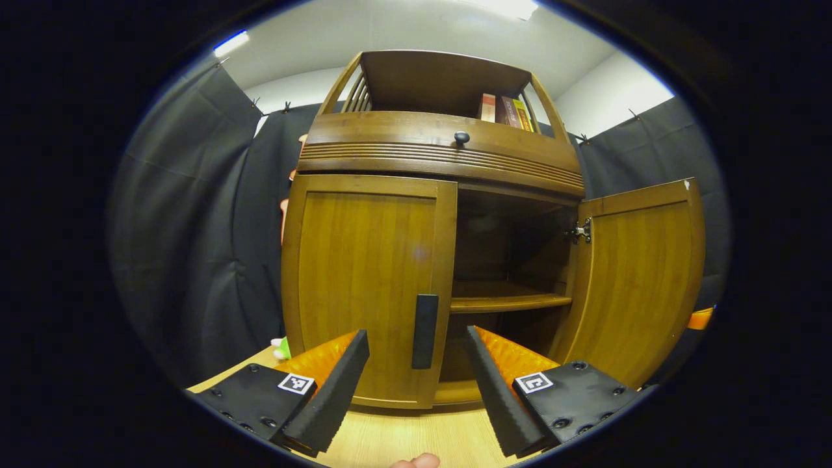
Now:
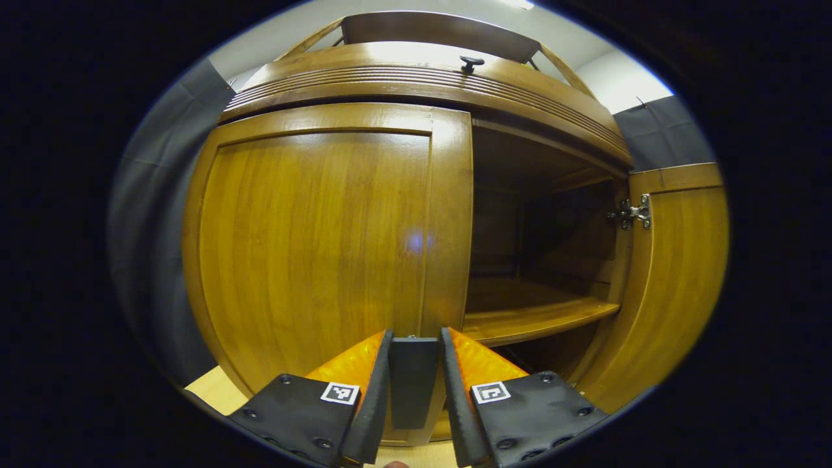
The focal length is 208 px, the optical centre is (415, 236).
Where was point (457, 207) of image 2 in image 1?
[448, 236]
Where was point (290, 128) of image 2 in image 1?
[359, 189]
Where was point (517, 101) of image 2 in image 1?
[489, 167]
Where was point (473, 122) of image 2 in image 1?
[459, 187]
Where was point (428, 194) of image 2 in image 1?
[433, 230]
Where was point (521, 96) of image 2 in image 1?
[493, 161]
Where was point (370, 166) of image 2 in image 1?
[407, 217]
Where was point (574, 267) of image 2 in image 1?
[544, 272]
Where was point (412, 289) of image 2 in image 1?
[425, 276]
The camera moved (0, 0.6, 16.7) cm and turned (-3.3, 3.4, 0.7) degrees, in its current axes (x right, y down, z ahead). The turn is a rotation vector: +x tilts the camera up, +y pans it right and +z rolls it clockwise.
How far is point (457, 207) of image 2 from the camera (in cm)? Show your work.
In image 1: (448, 236)
Lens distortion: small
With the camera's turn undone = (448, 236) rotated by (3.3, -3.4, -0.7) degrees = (435, 224)
Parallax in x = 435 - 457 = -22 px
Pixels from centre = 435 - 415 = 20 px
Depth = (focal length · move right - pixels from centre · move ahead) / parallax = (208 · 0 - 20 · 16.7) / (-22) = (0 - 334) / (-22) = -334 / (-22) = 15.2 cm
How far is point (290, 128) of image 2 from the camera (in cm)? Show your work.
In image 1: (359, 189)
Lens distortion: too large to triangulate
Estimated depth ≈ 13.0 cm
